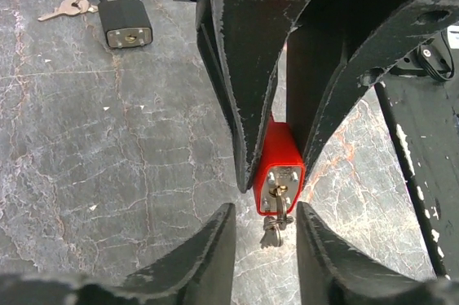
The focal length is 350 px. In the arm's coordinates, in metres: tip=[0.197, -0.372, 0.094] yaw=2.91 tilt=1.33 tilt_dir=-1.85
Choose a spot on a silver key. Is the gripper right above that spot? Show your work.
Silver key: at (66, 10)
Spot straight below the gripper: (260, 220)
Error right in the picture ≈ -0.143 m
Error up in the picture ≈ 0.179 m
Picture right, in the arm's axes = (cos(yaw), sin(yaw)) = (cos(2.91), sin(2.91)) = (-0.973, 0.230)
Picture up, in the arm's axes = (-sin(yaw), cos(yaw)) = (-0.230, -0.973)
Move = error right × picture right + error up × picture up = -0.143 × (-0.973, 0.230) + 0.179 × (-0.230, -0.973) = (0.098, -0.207) m
Goal = tip + move = (0.197, -0.372) + (0.098, -0.207) = (0.295, -0.579) m
Length of the move = √(0.098² + (-0.207)²) = 0.229 m
Lined up (within 0.02 m)? 0.229 ≥ 0.02, so no
